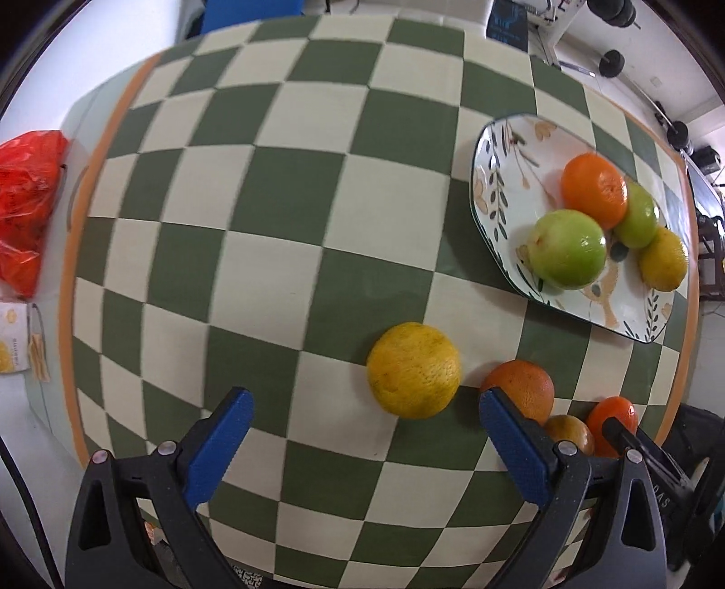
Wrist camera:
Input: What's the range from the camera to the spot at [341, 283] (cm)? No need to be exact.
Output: 18 centimeters
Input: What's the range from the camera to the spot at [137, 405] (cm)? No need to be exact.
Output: 19 centimeters
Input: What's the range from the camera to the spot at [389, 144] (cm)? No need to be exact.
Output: 18 centimeters
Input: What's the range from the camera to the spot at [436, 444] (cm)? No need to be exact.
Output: 19 centimeters
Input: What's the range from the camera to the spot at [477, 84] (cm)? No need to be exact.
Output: 17 centimeters
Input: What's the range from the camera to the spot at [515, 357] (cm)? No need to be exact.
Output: 18 centimeters
